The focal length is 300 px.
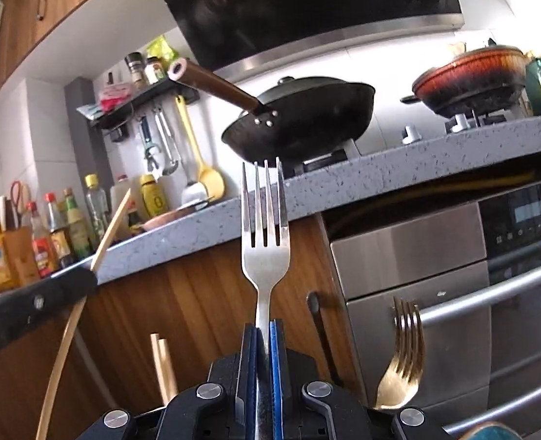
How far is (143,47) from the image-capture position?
89.3 cm

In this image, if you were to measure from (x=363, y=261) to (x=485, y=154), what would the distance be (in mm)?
201

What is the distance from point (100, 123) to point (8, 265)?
0.572 metres

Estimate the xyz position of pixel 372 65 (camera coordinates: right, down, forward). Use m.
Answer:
(0.322, -0.501, 0.835)

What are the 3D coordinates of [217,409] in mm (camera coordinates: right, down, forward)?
(-14, 50, 68)

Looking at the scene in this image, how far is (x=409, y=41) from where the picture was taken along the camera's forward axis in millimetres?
797

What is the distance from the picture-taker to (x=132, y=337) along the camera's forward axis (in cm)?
42.4

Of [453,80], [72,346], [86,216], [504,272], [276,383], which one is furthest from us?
[86,216]

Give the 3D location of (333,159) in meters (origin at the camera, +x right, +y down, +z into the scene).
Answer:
(0.133, -0.130, 0.619)

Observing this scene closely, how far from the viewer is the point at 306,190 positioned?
0.322 metres

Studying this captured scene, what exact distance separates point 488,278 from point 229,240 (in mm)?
338

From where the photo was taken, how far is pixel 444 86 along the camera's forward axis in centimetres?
51.9

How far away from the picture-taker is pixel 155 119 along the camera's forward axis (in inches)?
36.44

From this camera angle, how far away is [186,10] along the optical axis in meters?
0.723

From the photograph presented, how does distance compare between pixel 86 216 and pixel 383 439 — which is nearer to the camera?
pixel 383 439

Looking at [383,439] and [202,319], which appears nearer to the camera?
[383,439]

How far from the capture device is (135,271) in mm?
376

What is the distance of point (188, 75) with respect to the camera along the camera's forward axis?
13.54 inches

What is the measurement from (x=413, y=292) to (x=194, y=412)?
34.1 centimetres

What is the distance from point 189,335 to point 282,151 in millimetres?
375

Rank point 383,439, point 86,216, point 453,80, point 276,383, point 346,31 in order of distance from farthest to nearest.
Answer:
1. point 86,216
2. point 346,31
3. point 453,80
4. point 276,383
5. point 383,439

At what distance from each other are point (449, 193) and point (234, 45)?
0.750 metres

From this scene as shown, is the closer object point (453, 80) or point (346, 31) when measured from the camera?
point (453, 80)
